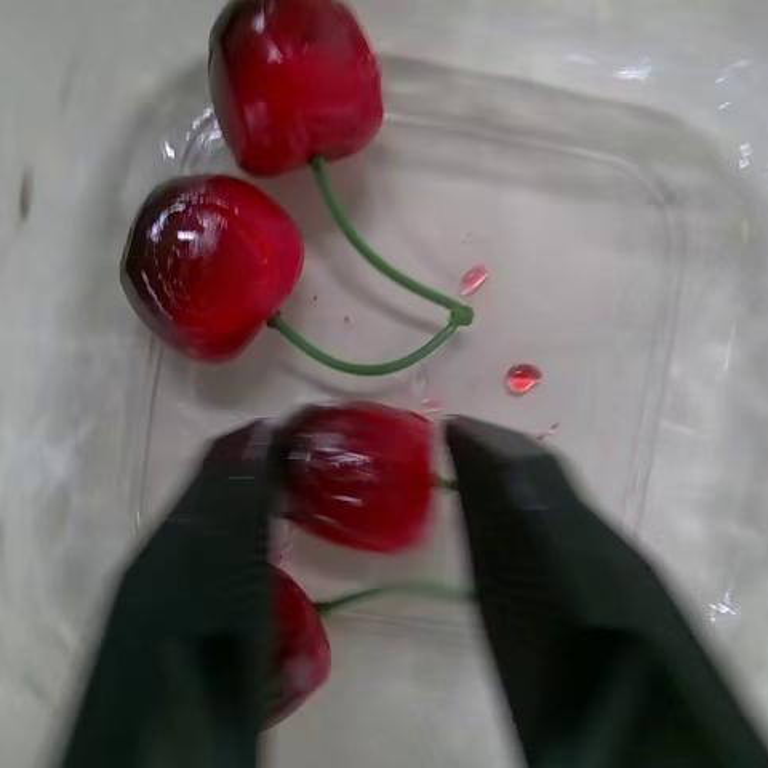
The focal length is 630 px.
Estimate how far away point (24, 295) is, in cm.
11.8
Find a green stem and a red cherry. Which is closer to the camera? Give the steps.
Green stem: pixel (460, 311), depth ≈ 12.3 cm
Red cherry: pixel (293, 63), depth ≈ 9.7 cm
Depths: 9.7 < 12.3
Closer: red cherry
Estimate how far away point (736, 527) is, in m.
0.13
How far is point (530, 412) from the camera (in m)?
0.13
